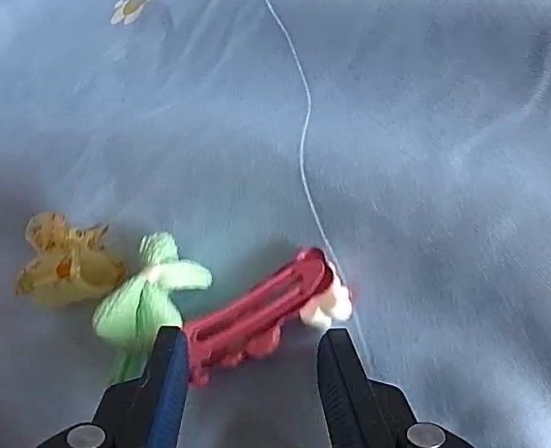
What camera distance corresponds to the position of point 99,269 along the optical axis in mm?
172

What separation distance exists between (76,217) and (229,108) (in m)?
0.084

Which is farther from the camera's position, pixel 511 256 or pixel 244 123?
pixel 244 123

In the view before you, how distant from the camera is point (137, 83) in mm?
229

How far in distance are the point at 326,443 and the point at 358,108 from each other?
0.097 m

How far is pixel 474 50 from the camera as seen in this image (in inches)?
5.34

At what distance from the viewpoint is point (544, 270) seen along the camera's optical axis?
4.05 inches

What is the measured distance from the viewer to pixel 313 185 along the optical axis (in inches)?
5.73

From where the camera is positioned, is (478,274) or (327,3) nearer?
(478,274)

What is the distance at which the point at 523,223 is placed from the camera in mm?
109

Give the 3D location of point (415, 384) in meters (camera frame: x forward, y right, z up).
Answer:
(0.112, 0.033, -0.038)

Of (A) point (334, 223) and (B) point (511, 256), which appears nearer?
(B) point (511, 256)

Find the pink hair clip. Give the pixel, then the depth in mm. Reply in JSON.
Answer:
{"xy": [257, 303], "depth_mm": 134}

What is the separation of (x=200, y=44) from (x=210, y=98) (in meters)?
0.039

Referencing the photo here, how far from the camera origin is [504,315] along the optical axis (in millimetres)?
106

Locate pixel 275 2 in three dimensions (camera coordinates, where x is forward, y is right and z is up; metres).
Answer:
(0.194, 0.001, 0.091)

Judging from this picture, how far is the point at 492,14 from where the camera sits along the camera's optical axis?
0.134 metres

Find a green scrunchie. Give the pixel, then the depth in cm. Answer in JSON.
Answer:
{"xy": [149, 296], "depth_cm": 13.8}

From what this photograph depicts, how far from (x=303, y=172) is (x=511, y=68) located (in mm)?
69
